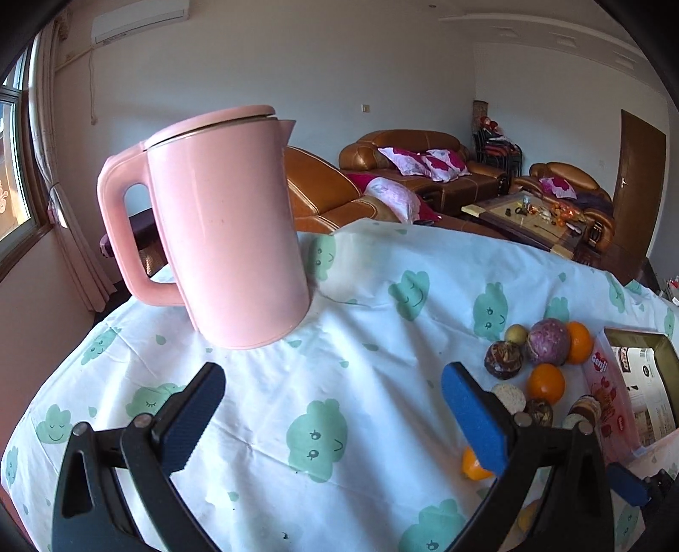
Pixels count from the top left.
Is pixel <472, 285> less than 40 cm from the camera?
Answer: yes
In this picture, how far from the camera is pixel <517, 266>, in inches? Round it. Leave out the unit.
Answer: 10
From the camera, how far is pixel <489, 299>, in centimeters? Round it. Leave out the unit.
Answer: 25
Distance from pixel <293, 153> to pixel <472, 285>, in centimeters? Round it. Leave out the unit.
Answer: 113
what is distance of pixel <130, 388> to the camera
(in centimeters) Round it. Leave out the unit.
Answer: 17
